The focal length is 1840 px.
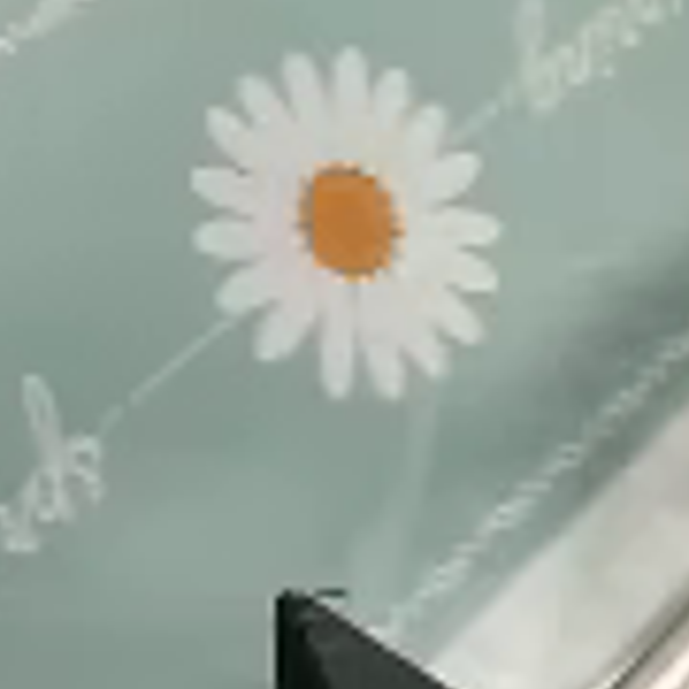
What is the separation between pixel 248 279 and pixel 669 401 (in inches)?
6.68

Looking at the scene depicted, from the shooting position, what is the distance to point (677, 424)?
672mm

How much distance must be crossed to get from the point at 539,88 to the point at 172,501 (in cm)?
21.3

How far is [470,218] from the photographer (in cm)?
64.4

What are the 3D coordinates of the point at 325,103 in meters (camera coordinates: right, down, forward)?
(-0.007, -0.081, 0.623)

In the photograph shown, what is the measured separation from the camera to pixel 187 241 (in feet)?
1.924

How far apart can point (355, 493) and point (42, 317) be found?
0.391 feet

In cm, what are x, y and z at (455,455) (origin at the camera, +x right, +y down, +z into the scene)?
(3.7, 3.7, 62.2)

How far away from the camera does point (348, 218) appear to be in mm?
619

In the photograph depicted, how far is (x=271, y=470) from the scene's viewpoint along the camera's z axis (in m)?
0.586

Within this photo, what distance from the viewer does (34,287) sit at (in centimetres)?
55.7

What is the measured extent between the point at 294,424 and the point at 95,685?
10.8cm

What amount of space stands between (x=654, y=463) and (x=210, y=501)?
0.175m

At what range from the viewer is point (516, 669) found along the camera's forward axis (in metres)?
0.618

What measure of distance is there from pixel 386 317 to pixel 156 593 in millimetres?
126

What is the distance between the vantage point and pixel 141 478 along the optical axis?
1.848ft

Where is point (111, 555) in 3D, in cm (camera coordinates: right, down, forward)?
(-7.0, 6.4, 55.3)

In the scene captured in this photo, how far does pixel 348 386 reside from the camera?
60.6cm
